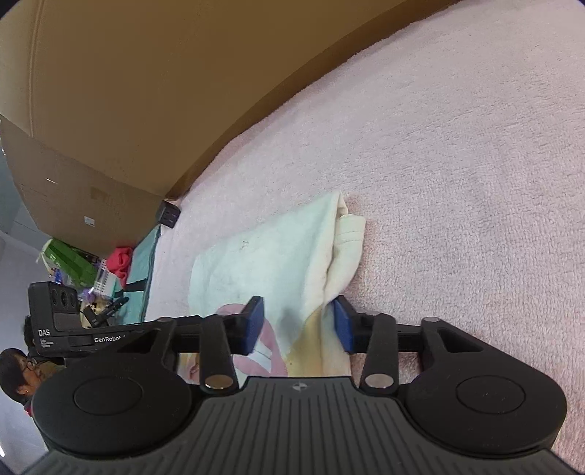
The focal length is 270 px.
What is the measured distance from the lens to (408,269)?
14.4cm

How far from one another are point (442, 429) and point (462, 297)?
93mm

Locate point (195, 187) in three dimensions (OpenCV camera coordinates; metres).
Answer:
(-0.195, -0.105, 0.474)

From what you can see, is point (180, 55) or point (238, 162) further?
point (238, 162)

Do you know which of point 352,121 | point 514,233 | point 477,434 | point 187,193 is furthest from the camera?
point 187,193

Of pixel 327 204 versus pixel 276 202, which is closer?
pixel 327 204

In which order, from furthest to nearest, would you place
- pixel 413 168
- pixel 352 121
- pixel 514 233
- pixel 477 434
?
pixel 352 121, pixel 413 168, pixel 514 233, pixel 477 434

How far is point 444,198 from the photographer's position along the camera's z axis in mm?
139

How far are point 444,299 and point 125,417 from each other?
0.455 ft

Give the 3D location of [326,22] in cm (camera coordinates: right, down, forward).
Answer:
(2.6, -21.1, 19.5)

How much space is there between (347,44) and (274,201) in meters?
0.182

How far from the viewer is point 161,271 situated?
493 mm

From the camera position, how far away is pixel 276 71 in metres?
0.257

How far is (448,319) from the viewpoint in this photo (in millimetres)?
118

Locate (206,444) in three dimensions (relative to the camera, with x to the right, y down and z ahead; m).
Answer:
(-0.017, 0.037, 0.038)

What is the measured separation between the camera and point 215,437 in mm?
40

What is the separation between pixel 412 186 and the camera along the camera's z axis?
15.8 cm

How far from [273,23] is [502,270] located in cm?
27.2

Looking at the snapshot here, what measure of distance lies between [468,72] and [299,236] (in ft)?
0.579

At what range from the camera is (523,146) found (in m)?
0.106

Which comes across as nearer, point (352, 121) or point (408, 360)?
point (408, 360)

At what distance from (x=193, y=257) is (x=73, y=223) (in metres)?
0.660

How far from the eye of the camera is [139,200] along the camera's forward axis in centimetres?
53.8
